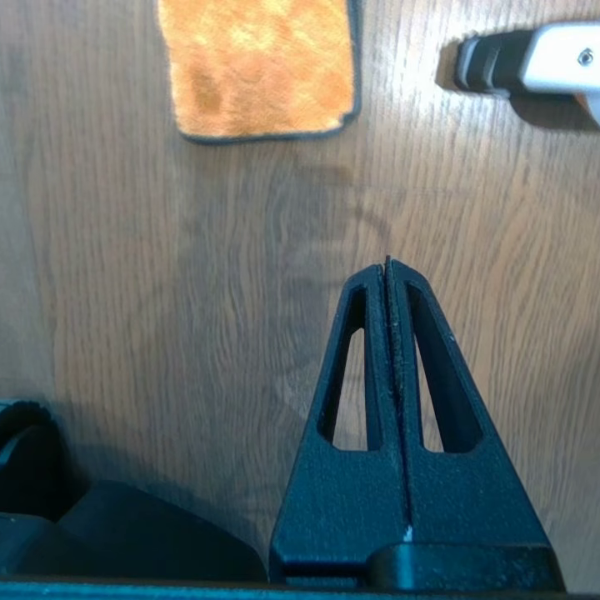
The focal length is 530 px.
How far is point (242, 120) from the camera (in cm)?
40.5
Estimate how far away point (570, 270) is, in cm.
44.6
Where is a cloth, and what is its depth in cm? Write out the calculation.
Location: (259, 66)
Edges: (168, 71), (357, 71)
Size in the image = 357 - 168 = 189 px
Actual size ≈ 14.1 cm
Distance from the camera = focal length × actual size / size in the image = 530 × 14.1 / 189 = 39.5 cm
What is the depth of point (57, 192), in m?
0.44
